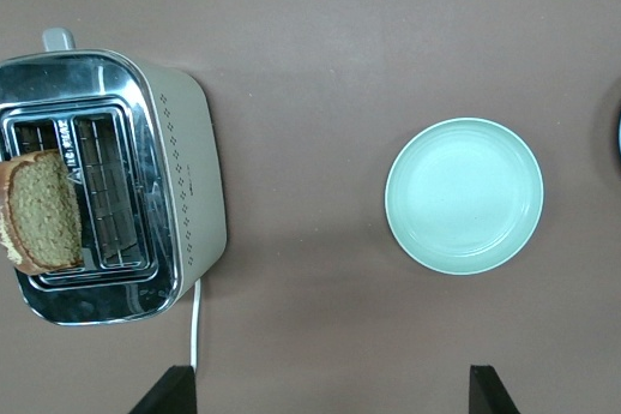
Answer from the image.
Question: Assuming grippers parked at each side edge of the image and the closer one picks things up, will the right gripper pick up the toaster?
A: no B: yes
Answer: A

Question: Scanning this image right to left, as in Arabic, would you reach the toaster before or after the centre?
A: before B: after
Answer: B

